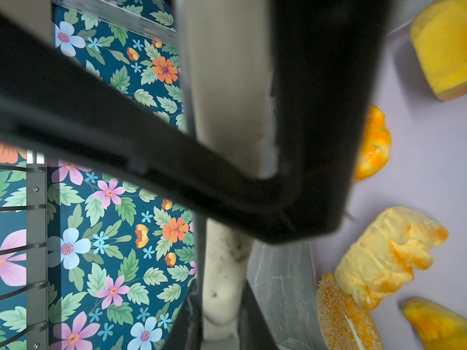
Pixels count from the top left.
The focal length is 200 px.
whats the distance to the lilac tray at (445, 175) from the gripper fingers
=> 24.6cm
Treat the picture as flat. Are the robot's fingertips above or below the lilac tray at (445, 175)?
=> below
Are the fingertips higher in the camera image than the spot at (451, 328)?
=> yes
